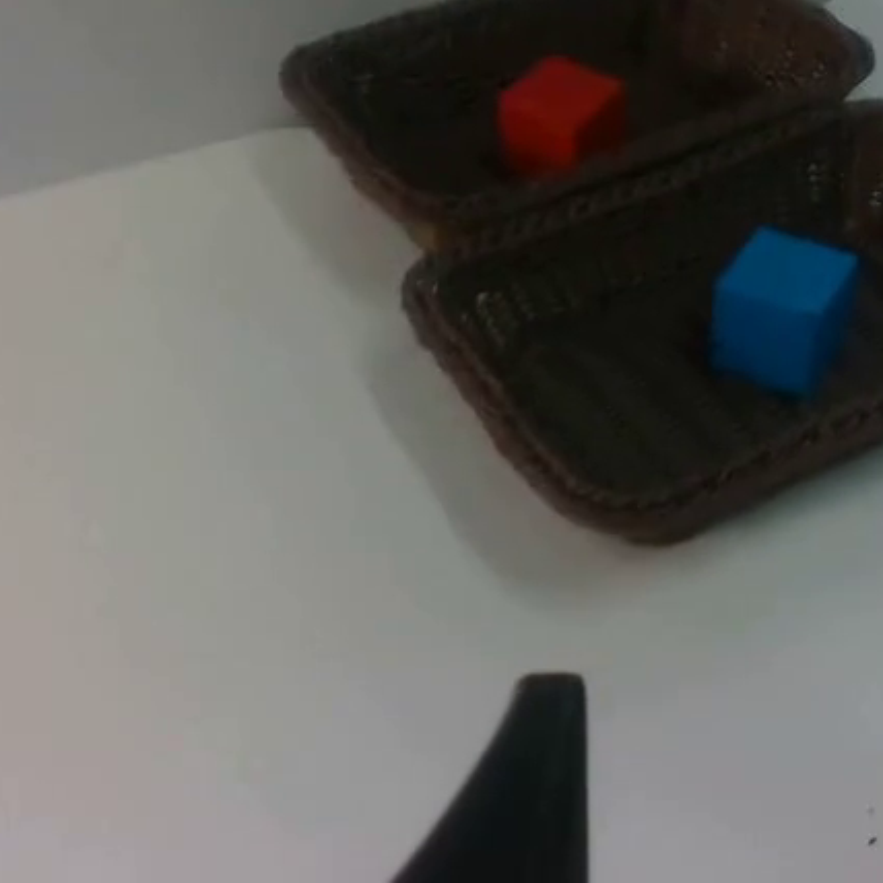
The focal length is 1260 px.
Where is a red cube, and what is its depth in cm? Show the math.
Position in the image: (564, 114)
Opposite edges: (500, 124), (625, 101)
Apparent size = sqrt((625 - 500)^2 + (124 - 101)^2) = 127 px
True size: about 6.9 cm
Depth = focal length * true size / apparent size = 1260 * 6.9 / 127 = 68.5 cm
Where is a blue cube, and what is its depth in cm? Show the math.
Position in the image: (782, 300)
Opposite edges: (757, 382), (802, 238)
Apparent size = sqrt((802 - 757)^2 + (382 - 238)^2) = 151 px
True size: about 6.9 cm
Depth = focal length * true size / apparent size = 1260 * 6.9 / 151 = 57.6 cm
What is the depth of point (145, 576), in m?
0.531
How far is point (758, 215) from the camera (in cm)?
65.0
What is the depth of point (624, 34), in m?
0.785
